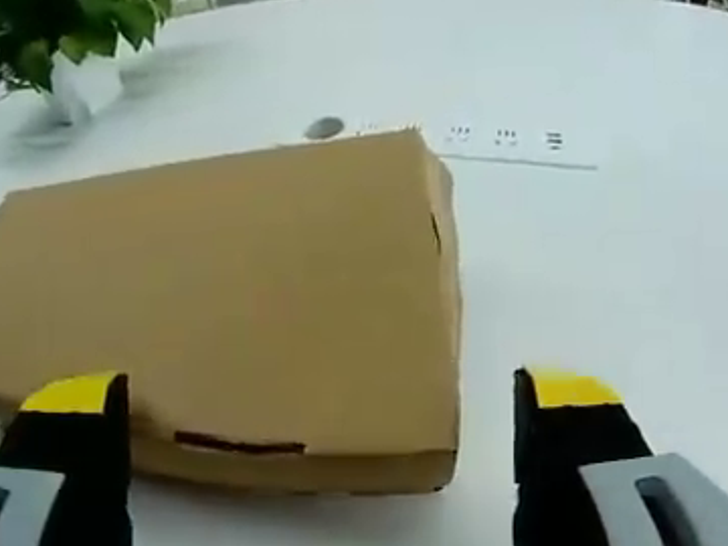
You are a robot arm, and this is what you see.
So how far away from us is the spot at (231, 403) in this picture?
Close to 115 mm.
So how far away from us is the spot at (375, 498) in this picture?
Estimated at 177 mm.
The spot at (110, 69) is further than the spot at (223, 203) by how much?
364 mm.
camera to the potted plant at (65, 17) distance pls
About 390 mm.
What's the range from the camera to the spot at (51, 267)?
Looks like 163 mm.
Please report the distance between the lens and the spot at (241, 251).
Maybe 151 mm.
